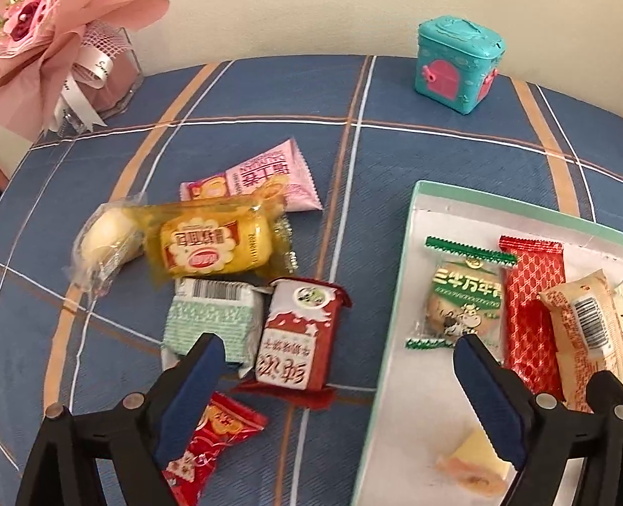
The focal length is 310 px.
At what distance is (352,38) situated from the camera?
0.35 meters

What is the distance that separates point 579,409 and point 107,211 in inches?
13.90

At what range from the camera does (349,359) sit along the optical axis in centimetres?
18.3

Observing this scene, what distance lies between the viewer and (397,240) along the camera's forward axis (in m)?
0.21

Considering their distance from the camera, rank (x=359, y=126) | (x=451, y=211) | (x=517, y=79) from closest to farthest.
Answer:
(x=451, y=211) → (x=359, y=126) → (x=517, y=79)

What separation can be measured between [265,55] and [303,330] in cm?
41.8

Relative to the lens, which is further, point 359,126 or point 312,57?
point 312,57

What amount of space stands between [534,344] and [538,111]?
0.942 ft

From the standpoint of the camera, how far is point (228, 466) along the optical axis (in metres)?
0.16

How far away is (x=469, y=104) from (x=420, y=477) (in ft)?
1.07

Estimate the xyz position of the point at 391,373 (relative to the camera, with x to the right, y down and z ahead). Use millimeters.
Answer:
(48, 74, 173)

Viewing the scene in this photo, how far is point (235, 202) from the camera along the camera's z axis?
184 millimetres

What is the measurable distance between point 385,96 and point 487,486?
0.34 m

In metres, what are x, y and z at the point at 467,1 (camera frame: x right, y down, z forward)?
(0.191, -0.325, 0.260)

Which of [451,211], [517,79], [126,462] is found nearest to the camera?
[126,462]

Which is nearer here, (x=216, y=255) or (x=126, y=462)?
(x=126, y=462)

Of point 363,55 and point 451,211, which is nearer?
point 451,211

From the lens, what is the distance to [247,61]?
36.9 centimetres

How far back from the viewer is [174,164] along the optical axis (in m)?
0.28

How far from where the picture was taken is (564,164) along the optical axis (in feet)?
0.73

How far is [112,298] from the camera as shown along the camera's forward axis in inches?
8.72

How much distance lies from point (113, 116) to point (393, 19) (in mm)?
421

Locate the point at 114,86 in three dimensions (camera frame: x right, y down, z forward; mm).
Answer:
(-296, -242, 338)
